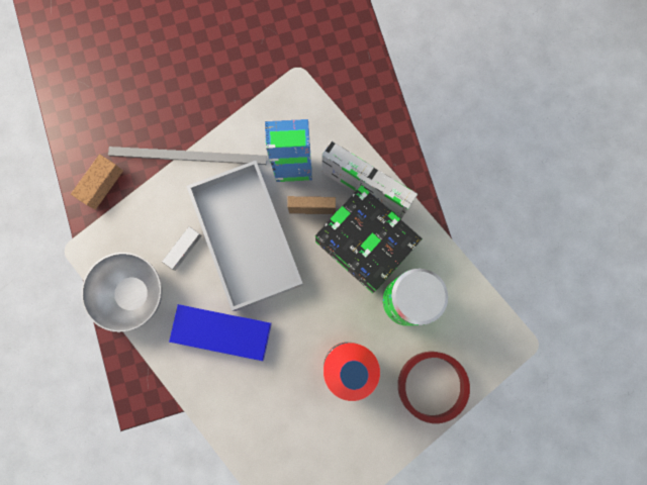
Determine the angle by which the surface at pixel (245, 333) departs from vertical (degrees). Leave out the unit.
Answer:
90
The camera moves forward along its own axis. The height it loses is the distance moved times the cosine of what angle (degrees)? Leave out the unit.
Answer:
8
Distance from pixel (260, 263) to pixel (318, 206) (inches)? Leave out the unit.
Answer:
4.5
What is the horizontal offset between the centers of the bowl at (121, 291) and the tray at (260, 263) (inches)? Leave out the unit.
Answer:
6.9
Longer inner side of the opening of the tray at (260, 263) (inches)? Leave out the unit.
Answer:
6.7
